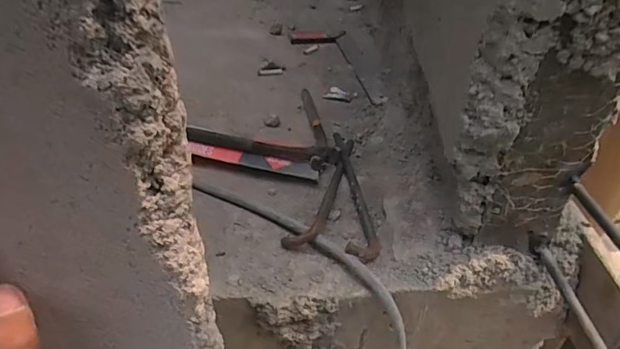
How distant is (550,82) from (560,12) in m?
0.054

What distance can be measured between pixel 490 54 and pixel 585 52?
64 millimetres

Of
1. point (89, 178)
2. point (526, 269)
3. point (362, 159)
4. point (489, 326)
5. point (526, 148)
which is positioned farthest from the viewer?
point (362, 159)

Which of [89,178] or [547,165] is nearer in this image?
[89,178]

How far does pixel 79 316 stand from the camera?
251mm

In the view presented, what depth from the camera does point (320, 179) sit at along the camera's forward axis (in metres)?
0.568

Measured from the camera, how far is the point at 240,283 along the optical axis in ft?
1.448

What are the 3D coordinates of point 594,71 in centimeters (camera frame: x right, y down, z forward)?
(20.6, -7.4, 32.5)

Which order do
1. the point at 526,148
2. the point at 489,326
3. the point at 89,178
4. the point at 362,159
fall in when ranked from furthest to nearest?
the point at 362,159 > the point at 489,326 > the point at 526,148 > the point at 89,178

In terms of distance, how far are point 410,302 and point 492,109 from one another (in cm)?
20.4

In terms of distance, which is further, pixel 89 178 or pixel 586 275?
pixel 586 275

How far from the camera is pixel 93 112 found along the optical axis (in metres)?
0.179

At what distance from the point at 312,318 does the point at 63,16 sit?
1.170 ft

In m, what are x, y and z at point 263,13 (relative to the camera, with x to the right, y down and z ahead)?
(-0.102, -0.361, 1.049)

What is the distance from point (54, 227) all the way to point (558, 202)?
394 mm

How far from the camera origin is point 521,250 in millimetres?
445

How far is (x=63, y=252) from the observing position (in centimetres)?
22.5

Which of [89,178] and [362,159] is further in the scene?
[362,159]

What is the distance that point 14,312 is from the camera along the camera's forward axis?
230 millimetres

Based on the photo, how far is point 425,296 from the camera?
1.448 feet

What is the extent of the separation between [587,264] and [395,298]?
203mm

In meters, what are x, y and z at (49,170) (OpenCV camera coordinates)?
(-0.108, -0.002, 0.197)

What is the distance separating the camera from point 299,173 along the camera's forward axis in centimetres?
56.0
